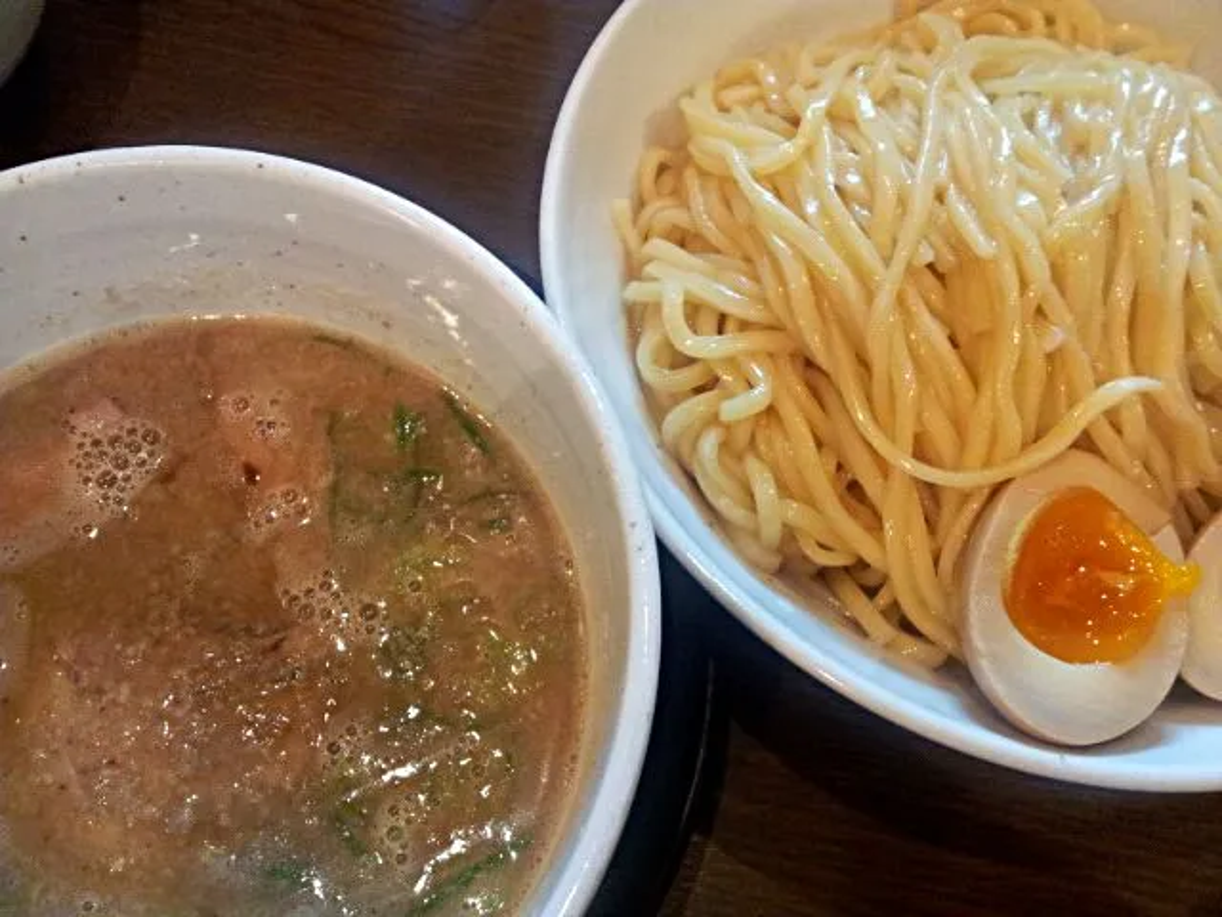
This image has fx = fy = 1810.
The true width of the orange egg yolk seen at 1091,581 is 3.0 cm.
For the white egg white seen at 1033,669, the width is 4.8 cm.
The real-world width of the soft-boiled egg half seen at 1085,604 is close to 4.8 cm.
The distance from the orange egg yolk seen at 1091,581 to the white egg white seen at 1033,669 is 2.0 cm.
Along the camera's viewing axis, the soft-boiled egg half seen at 1085,604 is 33.8 cm out.
